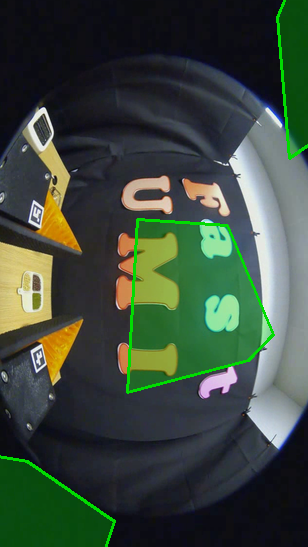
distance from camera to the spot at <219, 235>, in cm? Approximately 78.6 cm
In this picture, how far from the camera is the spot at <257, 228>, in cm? Approximately 88.3 cm
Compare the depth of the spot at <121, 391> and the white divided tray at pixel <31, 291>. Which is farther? The spot at <121, 391>
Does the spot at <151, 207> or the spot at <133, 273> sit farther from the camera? The spot at <151, 207>
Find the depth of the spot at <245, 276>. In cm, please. Approximately 73.4 cm
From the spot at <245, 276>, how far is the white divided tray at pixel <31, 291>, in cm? Approximately 114.5 cm
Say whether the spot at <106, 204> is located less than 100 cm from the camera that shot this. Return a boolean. True
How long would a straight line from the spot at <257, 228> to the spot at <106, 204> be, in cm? Approximately 116.7 cm
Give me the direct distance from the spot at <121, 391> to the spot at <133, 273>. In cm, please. Approximately 55.7 cm
